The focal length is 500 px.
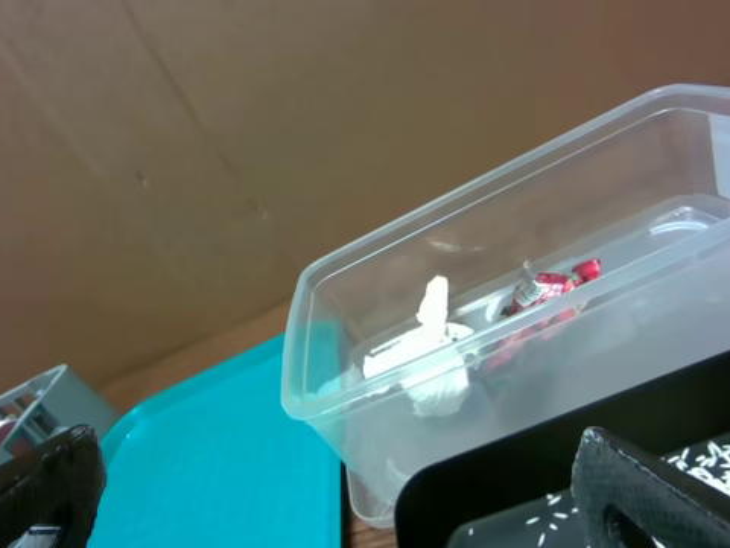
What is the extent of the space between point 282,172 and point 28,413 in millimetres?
371

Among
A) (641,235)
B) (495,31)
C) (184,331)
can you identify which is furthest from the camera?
(184,331)

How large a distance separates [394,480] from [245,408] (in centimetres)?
23.6

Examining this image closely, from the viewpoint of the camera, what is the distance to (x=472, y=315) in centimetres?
41.5

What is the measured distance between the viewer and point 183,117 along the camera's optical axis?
55.3 cm

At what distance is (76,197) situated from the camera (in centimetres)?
59.1

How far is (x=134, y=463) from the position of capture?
500 mm

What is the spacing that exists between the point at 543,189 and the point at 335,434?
255 mm

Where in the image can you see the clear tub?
(706, 168)

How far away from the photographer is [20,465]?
7.1cm

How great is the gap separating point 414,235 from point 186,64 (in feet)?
1.09

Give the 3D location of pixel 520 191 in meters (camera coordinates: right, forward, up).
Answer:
(0.122, 0.395, 0.065)

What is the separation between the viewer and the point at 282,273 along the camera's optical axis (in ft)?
2.12

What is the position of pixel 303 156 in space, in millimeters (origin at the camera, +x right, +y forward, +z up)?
(-73, 578, 139)

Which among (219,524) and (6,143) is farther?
(6,143)

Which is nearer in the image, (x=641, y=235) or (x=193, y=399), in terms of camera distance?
(x=641, y=235)

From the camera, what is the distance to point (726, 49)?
54.5 cm

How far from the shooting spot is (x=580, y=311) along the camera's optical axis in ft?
0.76
